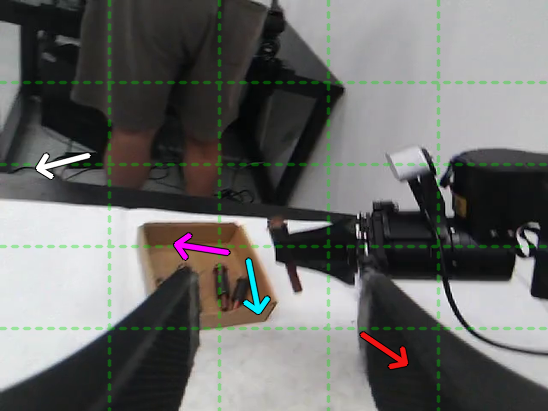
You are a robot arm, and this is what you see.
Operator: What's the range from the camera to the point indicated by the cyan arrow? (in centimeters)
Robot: Along the camera's viewing axis, the point indicated by the cyan arrow is 50.9cm out.
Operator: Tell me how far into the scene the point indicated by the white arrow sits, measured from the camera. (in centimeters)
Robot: The distance between the lens and the point indicated by the white arrow is 155.8cm.
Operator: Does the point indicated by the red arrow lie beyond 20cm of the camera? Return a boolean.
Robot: False
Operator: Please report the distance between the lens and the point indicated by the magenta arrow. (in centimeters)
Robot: Along the camera's viewing axis, the point indicated by the magenta arrow is 57.9cm out.
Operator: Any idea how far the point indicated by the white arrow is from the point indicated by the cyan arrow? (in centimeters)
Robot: The estimated distance from the point indicated by the cyan arrow to the point indicated by the white arrow is 136.2cm.
